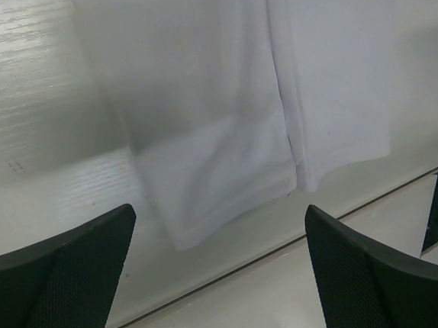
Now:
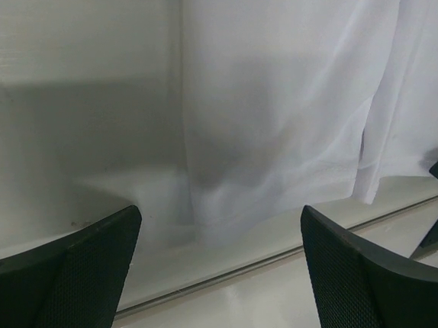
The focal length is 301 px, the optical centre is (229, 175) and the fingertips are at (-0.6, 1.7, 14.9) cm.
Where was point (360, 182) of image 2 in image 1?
[300, 176]
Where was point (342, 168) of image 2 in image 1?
[280, 167]
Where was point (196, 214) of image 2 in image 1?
[163, 222]
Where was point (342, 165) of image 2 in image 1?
[280, 165]
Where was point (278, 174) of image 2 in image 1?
[224, 184]
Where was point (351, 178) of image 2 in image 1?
[290, 174]
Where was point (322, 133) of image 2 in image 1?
[250, 144]
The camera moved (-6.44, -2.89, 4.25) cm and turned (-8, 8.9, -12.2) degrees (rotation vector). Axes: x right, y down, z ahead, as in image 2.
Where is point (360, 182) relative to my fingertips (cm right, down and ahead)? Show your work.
Same point in image 1: (300, 176)
Lens distortion: small
With the camera's turn undone = (300, 176) rotated by (8, -8.9, 12.2) degrees = (255, 144)
Disparity in x = 255 - 360 = -105 px
Pixels from centre = 255 - 229 = 26 px
Depth = (focal length * move right - pixels from centre * move ahead) / disparity = (301 * (-6.44) - 26 * 4.25) / (-105) = (-1938.44 - 110.5) / (-105) = -2048.94 / (-105) = 19.5 cm
Right of the camera = (x - centre x) * depth / focal length = (360 - 229) * 19.5 / 301 = 8.5 cm
Down from the camera = (y - centre y) * depth / focal length = (182 - 175) * 19.5 / 301 = 0.5 cm
Offset = (right, down, depth) - fingertips = (8.5, 0.5, 19.5) - (-0.6, 1.7, 14.9) = (9.1, -1.2, 4.6) cm
Between the fingers? no
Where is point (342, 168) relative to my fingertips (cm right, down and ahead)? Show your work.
Same point in image 1: (280, 167)
Lens distortion: small
With the camera's turn undone = (280, 167) rotated by (8, -8.9, 12.2) degrees = (238, 131)
Disparity in x = 238 - 342 = -104 px
Pixels from centre = 238 - 229 = 9 px
Depth = (focal length * move right - pixels from centre * move ahead) / disparity = (301 * (-6.44) - 9 * 4.25) / (-104) = (-1938.44 - 38.25) / (-104) = -1976.69 / (-104) = 19.0 cm
Right of the camera = (x - centre x) * depth / focal length = (342 - 229) * 19.0 / 301 = 7.1 cm
Down from the camera = (y - centre y) * depth / focal length = (168 - 175) * 19.0 / 301 = -0.4 cm
Offset = (right, down, depth) - fingertips = (7.1, -0.4, 19.0) - (-0.6, 1.7, 14.9) = (7.7, -2.1, 4.1) cm
Between the fingers? no
